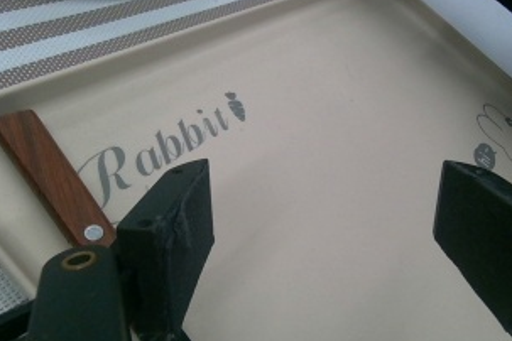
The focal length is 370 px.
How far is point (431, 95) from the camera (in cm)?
28.9
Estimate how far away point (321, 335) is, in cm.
15.4
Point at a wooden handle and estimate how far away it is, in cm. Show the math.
Location: (48, 176)
Edges: (38, 191), (72, 167)
Apparent size = sqrt((72 - 38)**2 + (191 - 167)**2) = 42 px
Real size ~ 1.4 cm
Distance = focal length * real size / apparent size = 370 * 1.4 / 42 = 12.3 cm
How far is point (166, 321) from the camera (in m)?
0.072
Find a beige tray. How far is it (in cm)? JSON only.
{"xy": [335, 105], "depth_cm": 23.6}
